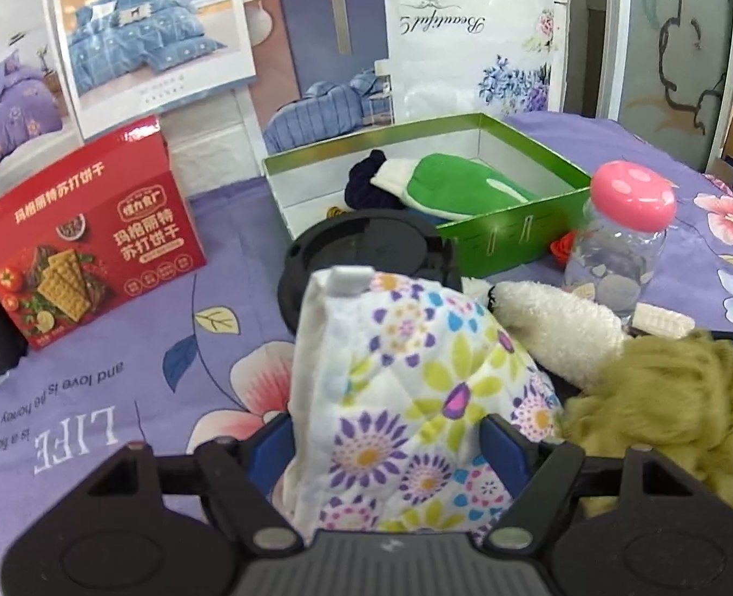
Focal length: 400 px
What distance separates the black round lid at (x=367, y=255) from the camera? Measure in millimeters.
It's 176 millimeters away.
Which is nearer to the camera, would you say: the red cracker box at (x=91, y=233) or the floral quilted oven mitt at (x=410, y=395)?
The floral quilted oven mitt.
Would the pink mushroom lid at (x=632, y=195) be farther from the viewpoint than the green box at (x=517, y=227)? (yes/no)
No.
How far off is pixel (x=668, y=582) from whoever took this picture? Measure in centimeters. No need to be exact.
Estimated at 4 centimeters.
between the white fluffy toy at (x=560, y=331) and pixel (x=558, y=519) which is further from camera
The white fluffy toy at (x=560, y=331) is further.
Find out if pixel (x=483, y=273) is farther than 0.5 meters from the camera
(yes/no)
No.
